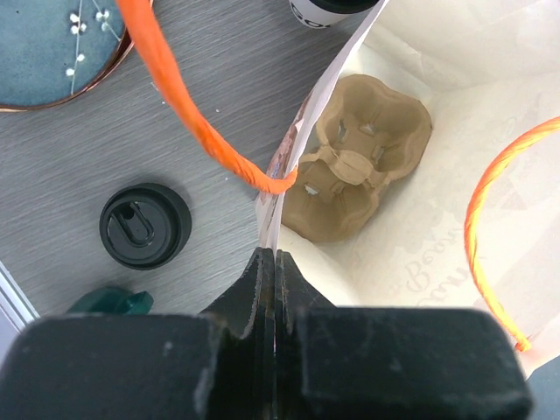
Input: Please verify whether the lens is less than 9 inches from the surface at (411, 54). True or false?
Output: false
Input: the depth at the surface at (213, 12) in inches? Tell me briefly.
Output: Close to 13.4 inches.
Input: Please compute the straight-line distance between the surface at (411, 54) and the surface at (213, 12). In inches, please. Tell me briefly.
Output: About 7.8 inches.
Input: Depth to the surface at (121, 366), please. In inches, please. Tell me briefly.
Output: Around 1.2 inches.
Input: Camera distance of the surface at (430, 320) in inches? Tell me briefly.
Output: 1.3 inches from the camera.
